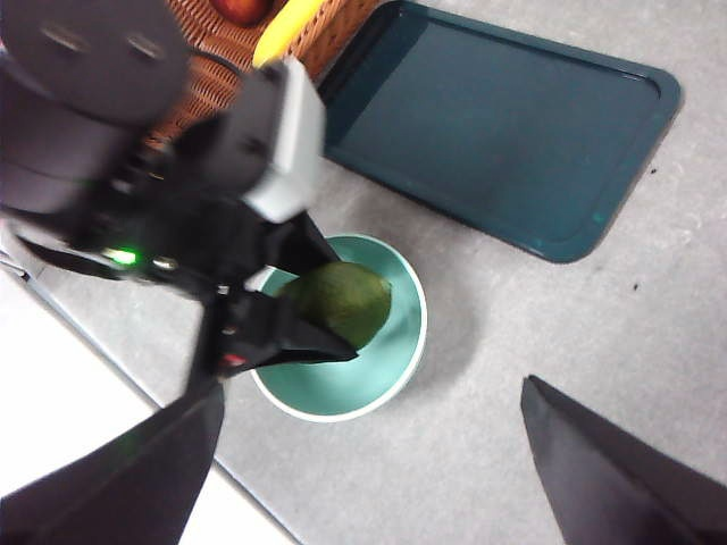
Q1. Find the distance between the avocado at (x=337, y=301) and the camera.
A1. 26.2 centimetres.

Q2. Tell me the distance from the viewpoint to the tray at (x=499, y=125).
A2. 39.4 centimetres.

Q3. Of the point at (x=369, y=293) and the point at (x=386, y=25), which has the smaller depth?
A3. The point at (x=369, y=293).

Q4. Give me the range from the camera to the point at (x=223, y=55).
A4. 50.6 centimetres.

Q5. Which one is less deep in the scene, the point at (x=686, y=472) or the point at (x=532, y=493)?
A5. The point at (x=686, y=472).

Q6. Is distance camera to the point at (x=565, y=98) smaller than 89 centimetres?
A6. Yes.

